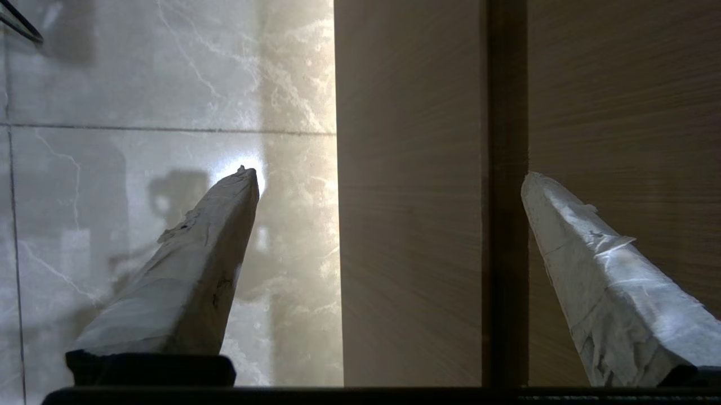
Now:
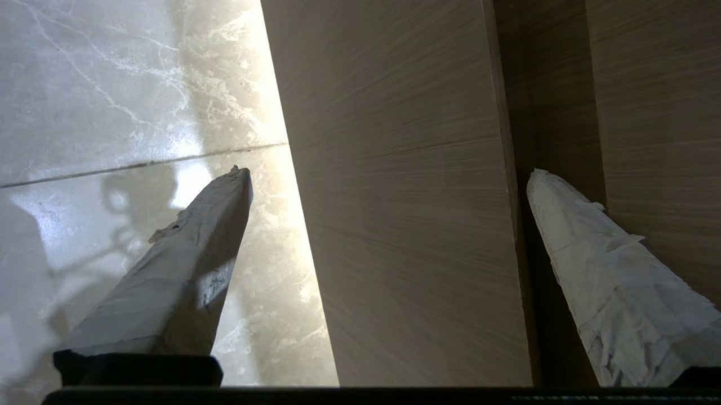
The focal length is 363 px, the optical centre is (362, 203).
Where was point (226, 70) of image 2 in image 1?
[293, 65]
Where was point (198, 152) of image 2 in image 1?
[258, 128]
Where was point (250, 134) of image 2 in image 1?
[303, 121]
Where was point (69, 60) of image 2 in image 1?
[174, 39]
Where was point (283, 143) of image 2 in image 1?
[329, 133]
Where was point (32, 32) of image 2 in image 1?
[154, 14]
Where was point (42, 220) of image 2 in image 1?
[129, 160]
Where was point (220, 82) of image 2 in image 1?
[286, 74]
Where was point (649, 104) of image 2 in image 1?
[548, 57]
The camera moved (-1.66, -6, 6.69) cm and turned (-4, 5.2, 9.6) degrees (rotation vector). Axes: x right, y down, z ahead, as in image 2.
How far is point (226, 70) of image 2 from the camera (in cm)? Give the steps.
Match in image 1: (293, 65)
Lens distortion: small
With the camera's turn undone = (293, 65) rotated by (4, -5.2, -9.6) degrees = (230, 49)
Shift in y = 49 - 70 = -21 px
Pixels from centre = 49 - 203 = -154 px
Depth = (focal length × move down - pixels from centre × move ahead) / shift = (363 × (-6) - (-154) × 6.69) / (-21) = (-2178 - (-1030.26)) / (-21) = -1147.74 / (-21) = 54.7 cm
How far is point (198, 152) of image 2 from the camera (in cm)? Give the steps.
Match in image 1: (258, 128)
Lens distortion: small
With the camera's turn undone = (258, 128) rotated by (4, -5.2, -9.6) degrees = (206, 121)
Shift in y = 121 - 152 = -31 px
Pixels from centre = 121 - 203 = -82 px
Depth = (focal length × move down - pixels from centre × move ahead) / shift = (363 × (-6) - (-82) × 6.69) / (-31) = (-2178 - (-548.58)) / (-31) = -1629.42 / (-31) = 52.6 cm
